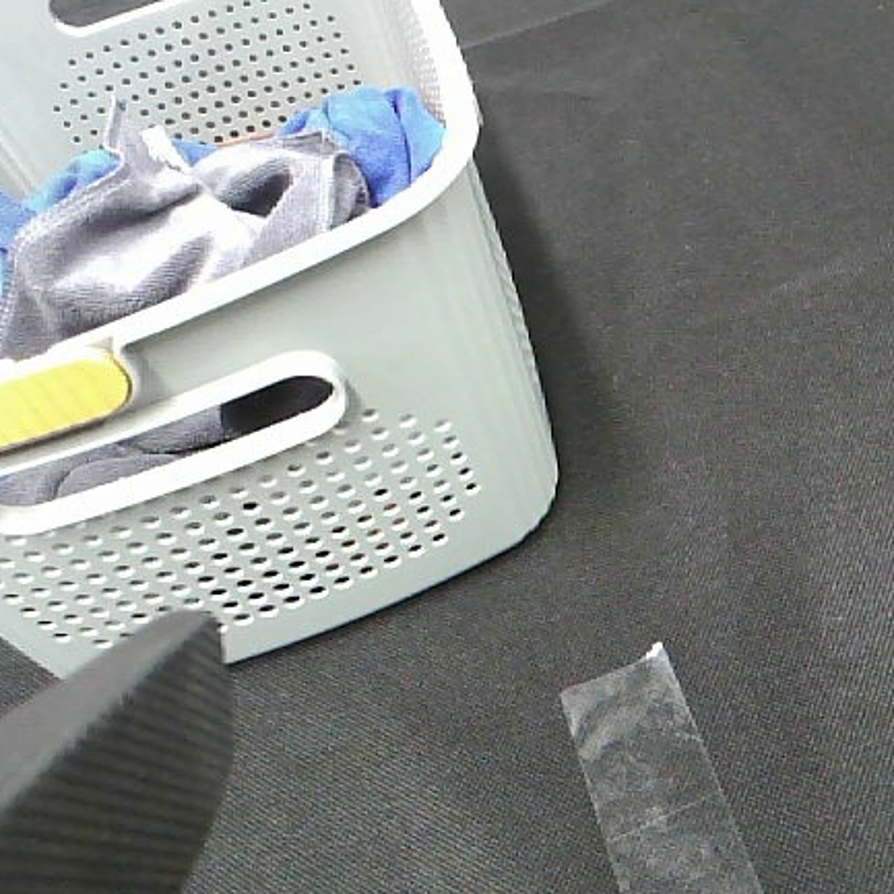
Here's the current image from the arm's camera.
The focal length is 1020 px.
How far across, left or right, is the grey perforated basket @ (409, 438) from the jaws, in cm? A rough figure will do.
6cm to the left

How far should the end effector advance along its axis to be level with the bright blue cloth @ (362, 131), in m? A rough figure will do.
0.43m

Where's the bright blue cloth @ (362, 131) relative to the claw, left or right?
Left

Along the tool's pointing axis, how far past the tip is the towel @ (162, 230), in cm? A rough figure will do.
32cm

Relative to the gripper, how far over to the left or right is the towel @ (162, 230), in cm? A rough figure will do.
17cm to the left

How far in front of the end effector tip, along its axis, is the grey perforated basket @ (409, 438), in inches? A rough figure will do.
9in

